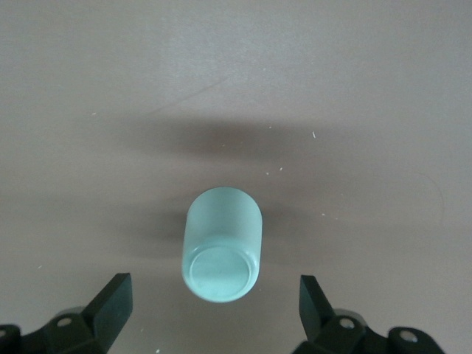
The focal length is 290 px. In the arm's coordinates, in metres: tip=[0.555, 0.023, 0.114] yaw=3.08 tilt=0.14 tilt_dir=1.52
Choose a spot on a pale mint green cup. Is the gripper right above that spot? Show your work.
Pale mint green cup: pixel (223, 226)
Spot straight below the gripper: (221, 255)
Gap right in the image ~ 0.001 m
Gap up in the image ~ 0.012 m
Image right, in the arm's axes = (cos(yaw), sin(yaw)) = (cos(3.08), sin(3.08)) = (-0.998, 0.062)
Image up, in the arm's axes = (-sin(yaw), cos(yaw)) = (-0.062, -0.998)
Move = gap right * image right + gap up * image up = 0.001 * (-0.998, 0.062) + 0.012 * (-0.062, -0.998) = (-0.002, -0.012) m
Target = tip + move = (0.555, 0.023) + (-0.002, -0.012) = (0.553, 0.011) m
Distance to move = sqrt((-0.002)**2 + (-0.012)**2) = 0.012 m
Lined up (within 0.02 m)? 0.012 < 0.02, so yes
